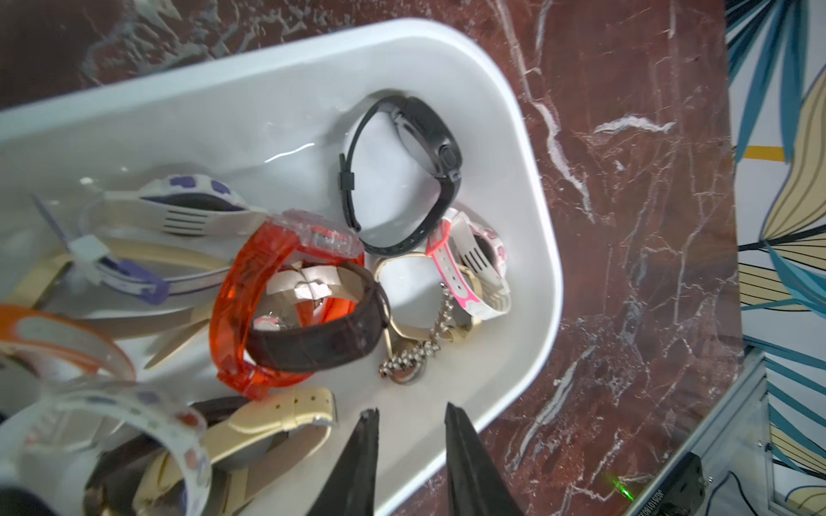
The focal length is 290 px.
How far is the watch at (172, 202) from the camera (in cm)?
11.8
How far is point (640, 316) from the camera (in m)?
0.303
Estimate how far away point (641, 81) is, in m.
0.275
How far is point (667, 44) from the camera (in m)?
0.286
